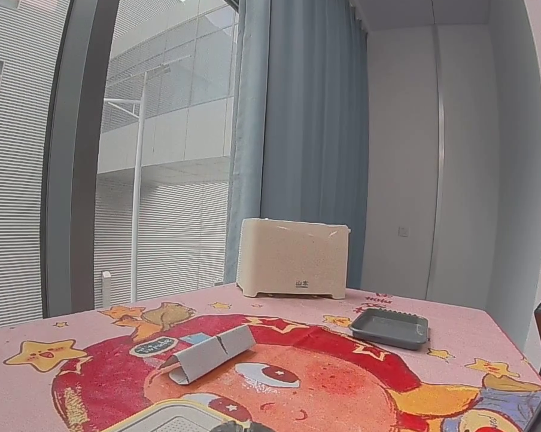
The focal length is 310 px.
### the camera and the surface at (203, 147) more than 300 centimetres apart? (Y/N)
N

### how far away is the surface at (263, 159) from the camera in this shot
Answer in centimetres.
115.7 centimetres

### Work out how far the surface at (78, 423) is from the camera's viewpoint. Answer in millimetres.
155 millimetres

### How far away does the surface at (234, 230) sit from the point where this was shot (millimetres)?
1123 millimetres

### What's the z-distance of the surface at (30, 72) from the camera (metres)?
0.657 metres

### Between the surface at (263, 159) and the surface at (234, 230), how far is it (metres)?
0.282 metres

